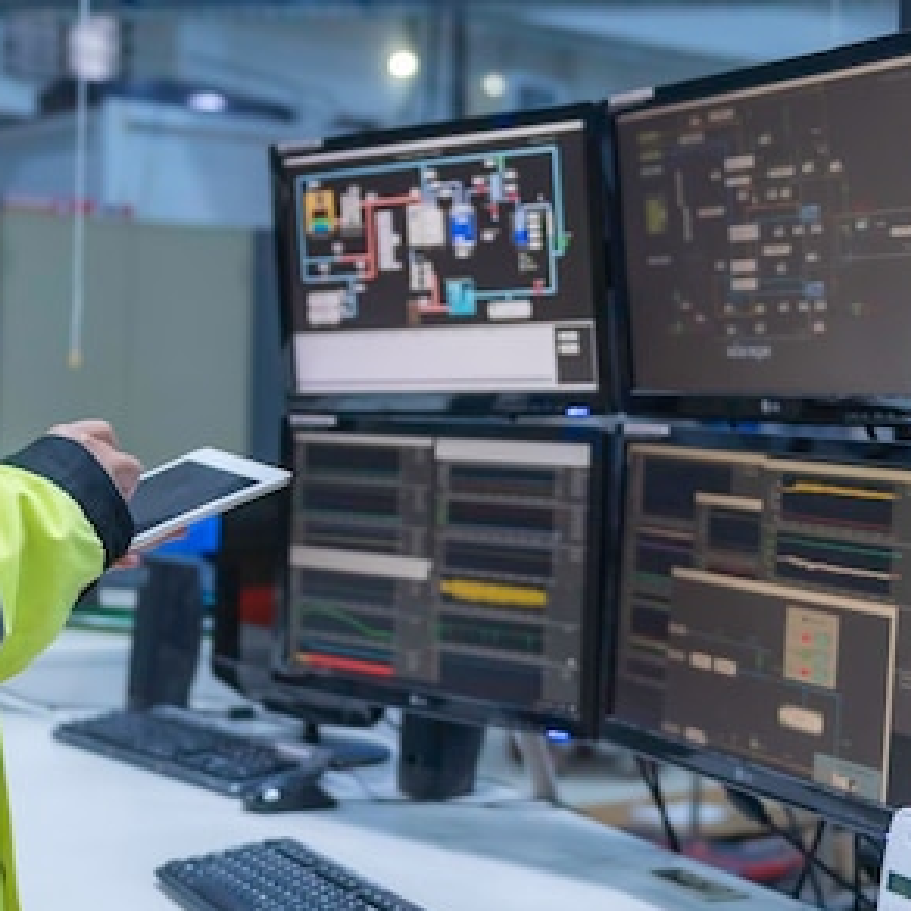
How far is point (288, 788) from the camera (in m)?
2.064
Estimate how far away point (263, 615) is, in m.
2.398
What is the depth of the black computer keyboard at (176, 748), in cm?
228.5
